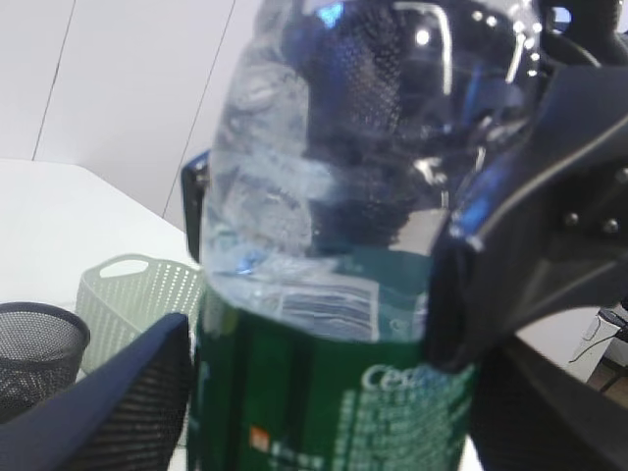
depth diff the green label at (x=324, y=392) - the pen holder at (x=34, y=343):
-320 mm.
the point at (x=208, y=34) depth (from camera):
1063 mm.
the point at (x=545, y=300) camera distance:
99 mm.
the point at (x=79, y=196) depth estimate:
900 mm.
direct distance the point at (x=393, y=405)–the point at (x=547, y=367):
31 mm.
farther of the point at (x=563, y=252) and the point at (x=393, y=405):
The point at (x=563, y=252).
